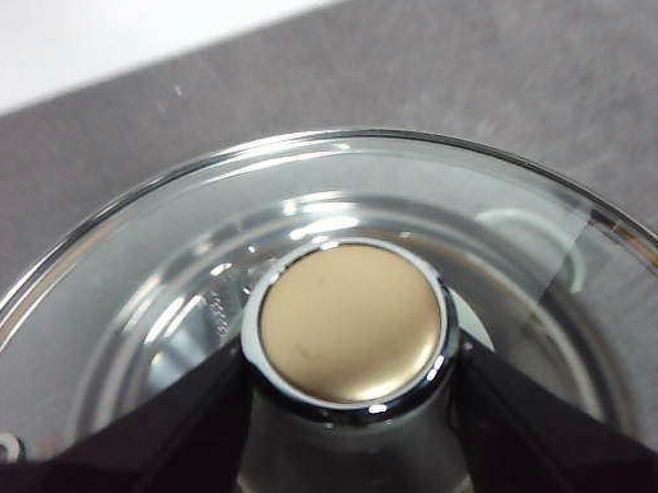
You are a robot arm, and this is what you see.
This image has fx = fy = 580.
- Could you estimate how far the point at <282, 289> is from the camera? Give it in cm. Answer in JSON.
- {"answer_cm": 11.4}
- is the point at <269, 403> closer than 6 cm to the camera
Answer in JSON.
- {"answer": false}
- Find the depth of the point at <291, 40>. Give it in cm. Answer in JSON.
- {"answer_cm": 65.5}
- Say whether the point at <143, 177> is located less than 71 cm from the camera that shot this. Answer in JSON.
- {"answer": true}
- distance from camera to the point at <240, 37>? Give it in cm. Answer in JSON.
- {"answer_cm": 66.0}
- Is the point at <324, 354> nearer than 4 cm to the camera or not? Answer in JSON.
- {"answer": false}
